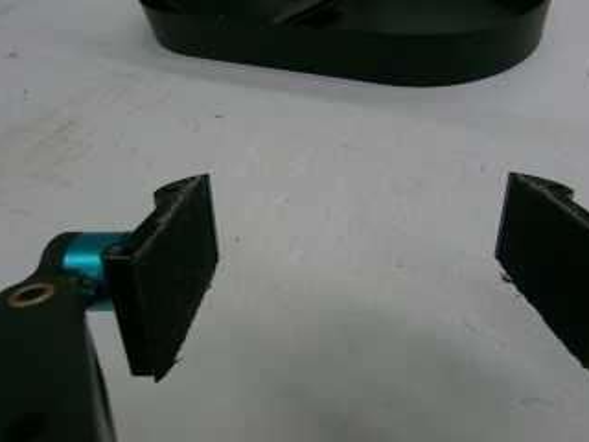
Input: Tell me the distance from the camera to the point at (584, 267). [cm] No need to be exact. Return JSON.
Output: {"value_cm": 7}
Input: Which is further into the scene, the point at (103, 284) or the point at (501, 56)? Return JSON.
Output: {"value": "point at (501, 56)"}
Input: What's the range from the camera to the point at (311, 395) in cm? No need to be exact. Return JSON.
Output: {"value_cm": 12}
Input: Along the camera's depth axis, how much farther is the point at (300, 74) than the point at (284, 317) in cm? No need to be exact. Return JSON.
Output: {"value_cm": 11}
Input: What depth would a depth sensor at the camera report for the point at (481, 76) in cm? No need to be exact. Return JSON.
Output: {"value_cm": 22}
